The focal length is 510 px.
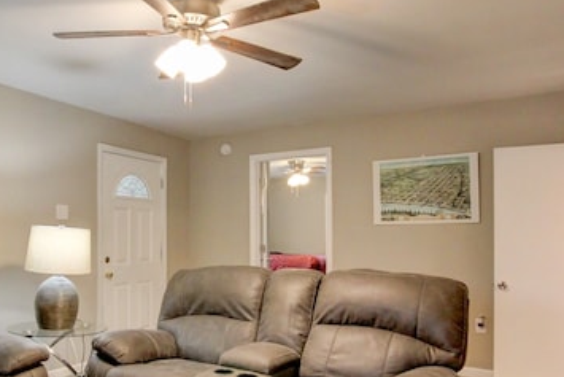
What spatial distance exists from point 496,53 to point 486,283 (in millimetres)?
1988

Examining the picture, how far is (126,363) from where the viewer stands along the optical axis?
2780 mm

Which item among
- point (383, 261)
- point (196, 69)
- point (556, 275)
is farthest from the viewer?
point (383, 261)

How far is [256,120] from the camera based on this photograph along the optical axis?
517cm

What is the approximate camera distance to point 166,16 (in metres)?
2.27

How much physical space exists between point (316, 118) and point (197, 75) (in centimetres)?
276

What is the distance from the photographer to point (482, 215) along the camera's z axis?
464 cm

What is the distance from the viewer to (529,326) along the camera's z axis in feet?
13.9

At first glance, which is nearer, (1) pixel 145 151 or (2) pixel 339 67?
(2) pixel 339 67

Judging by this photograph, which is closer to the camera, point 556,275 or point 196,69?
point 196,69

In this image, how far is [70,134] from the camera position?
170 inches

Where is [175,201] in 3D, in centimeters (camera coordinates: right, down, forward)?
(-121, 15, 566)

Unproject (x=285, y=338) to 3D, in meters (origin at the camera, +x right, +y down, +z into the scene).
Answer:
(0.01, 0.86, 2.88)

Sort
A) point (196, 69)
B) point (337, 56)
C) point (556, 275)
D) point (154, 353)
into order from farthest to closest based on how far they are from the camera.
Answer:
point (556, 275)
point (337, 56)
point (154, 353)
point (196, 69)

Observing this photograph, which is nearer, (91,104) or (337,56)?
(337,56)

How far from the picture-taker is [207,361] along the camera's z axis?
299cm

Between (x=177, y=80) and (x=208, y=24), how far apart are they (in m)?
1.52

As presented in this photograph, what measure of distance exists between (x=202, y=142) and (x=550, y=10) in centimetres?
376

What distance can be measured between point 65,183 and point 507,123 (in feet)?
12.3

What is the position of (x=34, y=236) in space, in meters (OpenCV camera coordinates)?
(-1.70, 0.32, 3.30)

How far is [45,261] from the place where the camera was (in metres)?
3.25

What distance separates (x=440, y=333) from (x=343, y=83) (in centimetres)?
212

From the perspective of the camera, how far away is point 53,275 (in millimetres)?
3641
